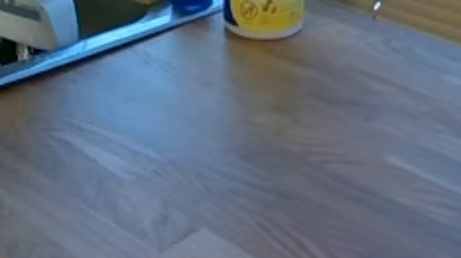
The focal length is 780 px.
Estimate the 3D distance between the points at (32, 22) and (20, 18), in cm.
2.4
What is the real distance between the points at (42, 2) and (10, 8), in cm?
8.4
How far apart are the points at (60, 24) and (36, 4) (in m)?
0.038
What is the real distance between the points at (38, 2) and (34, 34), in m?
0.057
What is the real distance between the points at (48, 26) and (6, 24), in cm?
9.3
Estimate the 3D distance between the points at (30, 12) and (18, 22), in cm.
3.1
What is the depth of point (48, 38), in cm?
100.5
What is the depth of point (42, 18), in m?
1.002
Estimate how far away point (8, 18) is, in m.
1.046
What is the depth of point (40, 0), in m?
0.976
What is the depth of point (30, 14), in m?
1.015
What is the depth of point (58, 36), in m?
0.991
